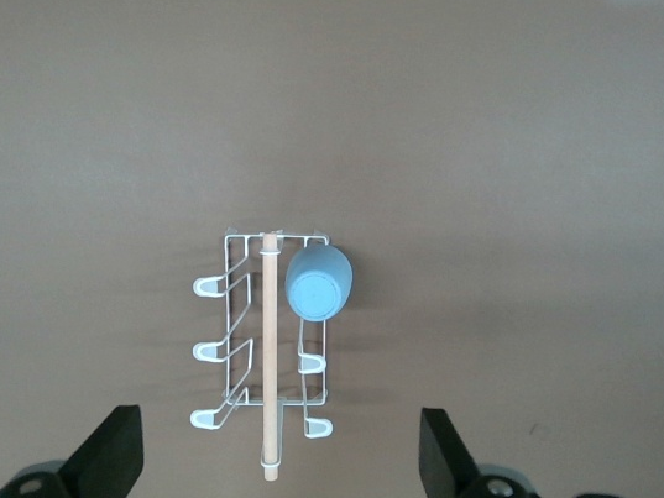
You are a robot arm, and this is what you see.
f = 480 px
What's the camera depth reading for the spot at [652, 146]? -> around 65.0 cm
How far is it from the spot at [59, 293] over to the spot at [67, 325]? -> around 4.4 cm
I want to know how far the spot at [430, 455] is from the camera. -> around 13.9 cm
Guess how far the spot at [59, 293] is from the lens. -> around 61.6 cm
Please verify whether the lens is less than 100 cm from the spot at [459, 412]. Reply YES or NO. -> YES
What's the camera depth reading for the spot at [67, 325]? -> around 62.1 cm
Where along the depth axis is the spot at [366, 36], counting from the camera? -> around 61.1 cm
